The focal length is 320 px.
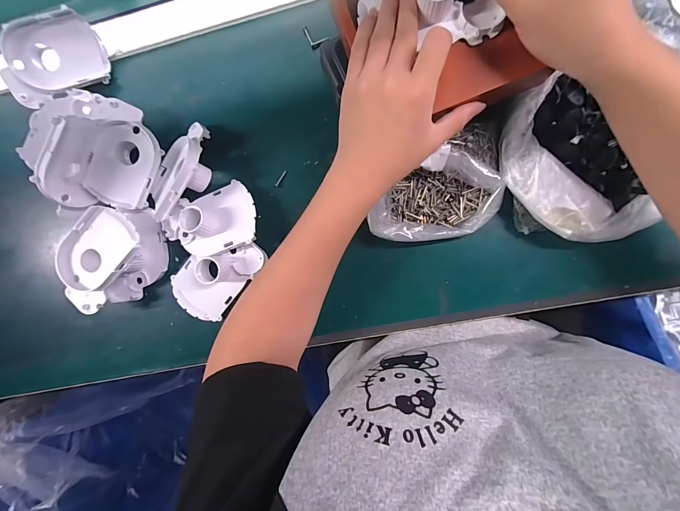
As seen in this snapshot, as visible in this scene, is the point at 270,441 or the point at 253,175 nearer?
the point at 270,441

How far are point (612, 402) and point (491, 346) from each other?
9.1cm

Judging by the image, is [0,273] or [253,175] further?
[0,273]

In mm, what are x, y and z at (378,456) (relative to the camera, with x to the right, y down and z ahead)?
(24, 126, 200)

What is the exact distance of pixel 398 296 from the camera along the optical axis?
32.7 centimetres

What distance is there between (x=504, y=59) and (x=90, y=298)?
0.43 m

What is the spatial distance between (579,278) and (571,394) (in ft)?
0.46

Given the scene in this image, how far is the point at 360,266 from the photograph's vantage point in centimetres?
32.6

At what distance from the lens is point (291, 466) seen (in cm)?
20.3

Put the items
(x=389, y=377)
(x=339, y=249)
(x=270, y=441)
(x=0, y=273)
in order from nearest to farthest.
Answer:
(x=270, y=441) → (x=389, y=377) → (x=339, y=249) → (x=0, y=273)

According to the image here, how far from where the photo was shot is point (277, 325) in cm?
27.9

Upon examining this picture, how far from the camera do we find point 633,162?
24.0 cm

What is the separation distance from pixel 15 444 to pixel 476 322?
74.9cm

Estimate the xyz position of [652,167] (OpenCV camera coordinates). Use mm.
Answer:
(226, -64, 231)

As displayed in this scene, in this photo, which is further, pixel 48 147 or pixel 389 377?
pixel 48 147

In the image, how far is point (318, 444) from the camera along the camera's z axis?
21.3 centimetres

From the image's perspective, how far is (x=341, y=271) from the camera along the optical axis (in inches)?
13.05

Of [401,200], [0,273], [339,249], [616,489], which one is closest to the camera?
[616,489]

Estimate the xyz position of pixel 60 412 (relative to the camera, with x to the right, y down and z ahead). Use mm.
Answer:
(-453, 254, 516)

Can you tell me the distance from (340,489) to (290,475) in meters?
0.03

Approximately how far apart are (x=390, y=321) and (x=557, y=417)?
156mm

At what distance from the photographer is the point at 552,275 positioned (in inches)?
12.23

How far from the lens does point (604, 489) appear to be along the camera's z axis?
6.73 inches
